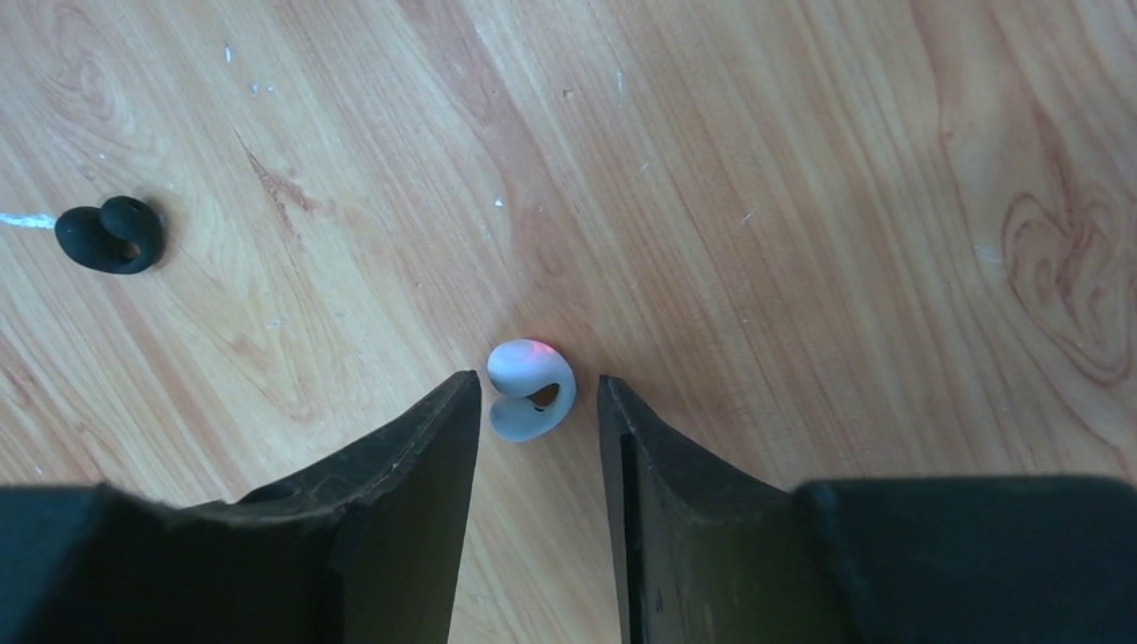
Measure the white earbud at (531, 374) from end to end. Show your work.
Physical size ≈ 2.6 cm
Opposite edges: (530, 340), (535, 437)
Size in pixels = √((535 - 530)² + (437 - 340)²) = 97 px
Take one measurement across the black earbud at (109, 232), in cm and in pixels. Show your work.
Physical size ≈ 2.1 cm
Opposite edges: (102, 206), (121, 273)
Size in pixels = √((121 - 102)² + (273 - 206)²) = 70 px
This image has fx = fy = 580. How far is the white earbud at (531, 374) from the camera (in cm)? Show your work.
Distance from the camera = focal length · physical size / size in pixels = 580 · 2.6 / 97 = 15.5 cm
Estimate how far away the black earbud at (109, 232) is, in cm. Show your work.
Distance from the camera = focal length · physical size / size in pixels = 580 · 2.1 / 70 = 17.4 cm
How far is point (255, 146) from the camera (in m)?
0.156
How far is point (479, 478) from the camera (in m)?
0.171
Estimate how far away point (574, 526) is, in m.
0.168
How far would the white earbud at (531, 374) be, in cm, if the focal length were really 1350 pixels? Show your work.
Distance from the camera = focal length · physical size / size in pixels = 1350 · 2.6 / 97 = 36.2 cm
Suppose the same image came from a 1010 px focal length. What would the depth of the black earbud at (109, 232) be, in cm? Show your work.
Distance from the camera = focal length · physical size / size in pixels = 1010 · 2.1 / 70 = 30.3 cm
